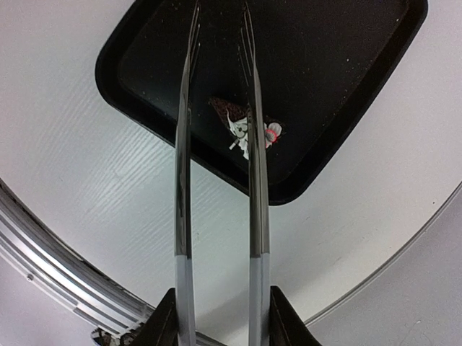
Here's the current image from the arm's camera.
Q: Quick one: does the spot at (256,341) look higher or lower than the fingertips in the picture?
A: lower
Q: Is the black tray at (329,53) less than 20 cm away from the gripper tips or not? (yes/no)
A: no
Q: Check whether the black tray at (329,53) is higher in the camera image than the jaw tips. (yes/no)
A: yes
